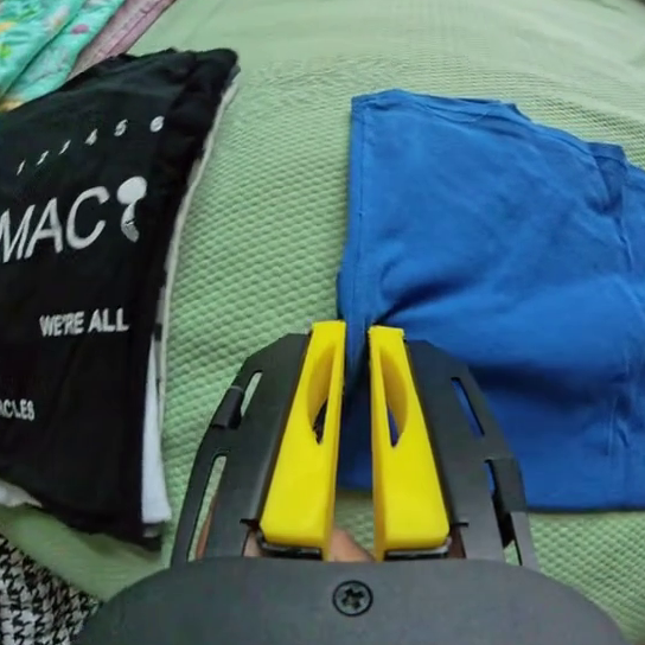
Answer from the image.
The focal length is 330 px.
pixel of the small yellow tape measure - not in the image
blue t-shirt (x, y) - <544, 302>
